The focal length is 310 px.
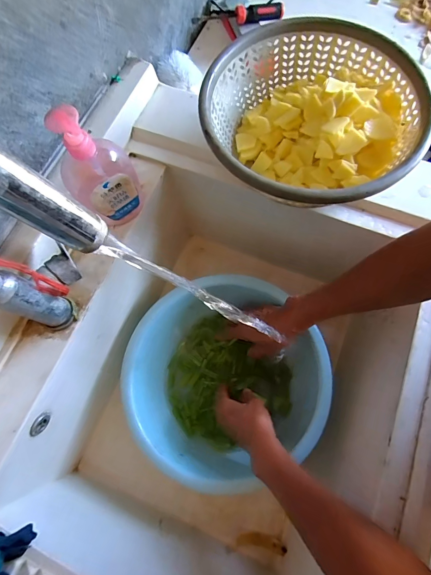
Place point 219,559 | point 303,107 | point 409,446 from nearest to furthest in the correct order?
point 409,446 → point 303,107 → point 219,559

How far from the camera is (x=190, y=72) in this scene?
0.601 metres

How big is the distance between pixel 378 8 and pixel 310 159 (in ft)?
2.024

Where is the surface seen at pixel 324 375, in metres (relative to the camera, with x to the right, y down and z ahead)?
(0.185, 0.147, 0.524)

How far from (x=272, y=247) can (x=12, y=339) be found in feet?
1.522

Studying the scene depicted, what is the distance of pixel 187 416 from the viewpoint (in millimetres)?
592

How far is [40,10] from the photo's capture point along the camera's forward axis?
372 millimetres

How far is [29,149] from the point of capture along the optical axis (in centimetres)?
43.4

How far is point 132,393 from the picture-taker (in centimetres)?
53.6

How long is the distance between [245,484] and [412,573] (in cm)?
24.3

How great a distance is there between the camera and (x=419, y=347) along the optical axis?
1.348 feet

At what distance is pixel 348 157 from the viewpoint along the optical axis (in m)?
0.414

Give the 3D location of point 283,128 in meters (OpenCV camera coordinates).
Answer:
(0.102, -0.238, 0.456)

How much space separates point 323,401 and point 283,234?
0.297 metres

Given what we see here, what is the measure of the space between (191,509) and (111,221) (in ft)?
1.701

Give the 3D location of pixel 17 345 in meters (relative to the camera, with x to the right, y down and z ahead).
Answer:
(-0.275, 0.080, 0.457)

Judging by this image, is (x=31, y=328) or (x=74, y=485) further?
(x=74, y=485)

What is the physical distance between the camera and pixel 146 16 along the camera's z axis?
21.05 inches

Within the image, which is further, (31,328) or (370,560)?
(31,328)

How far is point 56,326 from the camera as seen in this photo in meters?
0.461

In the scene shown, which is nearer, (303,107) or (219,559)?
(303,107)

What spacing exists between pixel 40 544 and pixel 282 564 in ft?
1.230

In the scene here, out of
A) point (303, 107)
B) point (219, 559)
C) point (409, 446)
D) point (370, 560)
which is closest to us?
point (370, 560)
